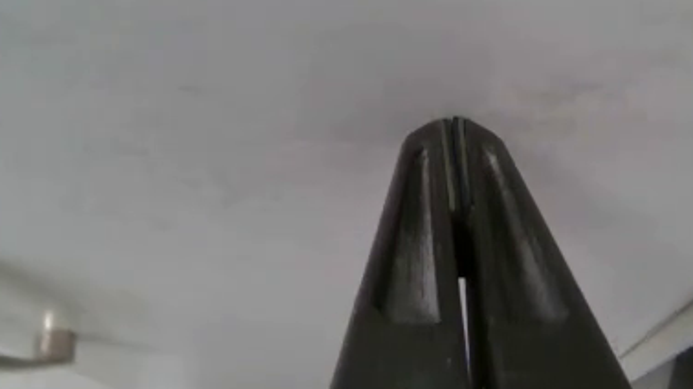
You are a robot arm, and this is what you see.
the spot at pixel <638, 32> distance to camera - 4.2 in
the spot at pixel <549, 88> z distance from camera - 4.7 in
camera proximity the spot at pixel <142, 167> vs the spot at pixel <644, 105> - the spot at pixel <644, 105>
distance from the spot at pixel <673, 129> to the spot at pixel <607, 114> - 0.7 in
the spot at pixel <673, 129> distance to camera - 5.2 in
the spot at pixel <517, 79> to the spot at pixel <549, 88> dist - 0.3 in
